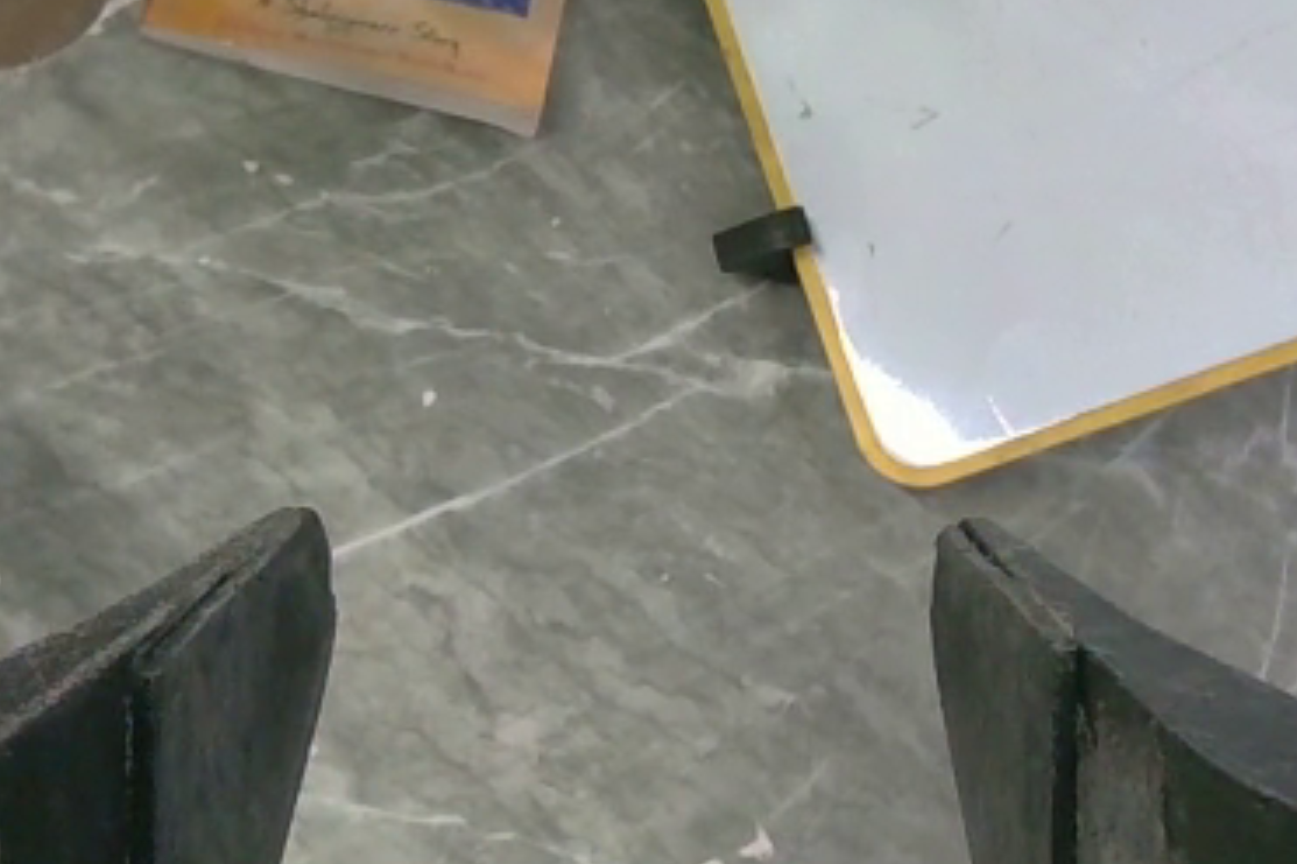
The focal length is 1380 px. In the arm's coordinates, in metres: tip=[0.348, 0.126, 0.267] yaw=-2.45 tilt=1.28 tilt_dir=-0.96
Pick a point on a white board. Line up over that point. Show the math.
White board: pixel (1127, 96)
Spot straight below the gripper: (421, 774)
Gap right in the image ~ 0.193 m
Gap up in the image ~ 0.200 m
Image right, in the arm's axes = (cos(yaw), sin(yaw)) = (cos(-2.45), sin(-2.45)) = (-0.770, -0.638)
Image up, in the arm's axes = (-sin(yaw), cos(yaw)) = (0.638, -0.770)
Move = gap right * image right + gap up * image up = 0.193 * (-0.770, -0.638) + 0.200 * (0.638, -0.770) = (-0.021, -0.277) m
New position = tip + move = (0.348, 0.126) + (-0.021, -0.277) = (0.327, -0.151) m
Length of the move = sqrt((-0.021)**2 + (-0.277)**2) = 0.278 m
Lined up to begin with (within 0.02 m)? 0.278 >= 0.02, so no
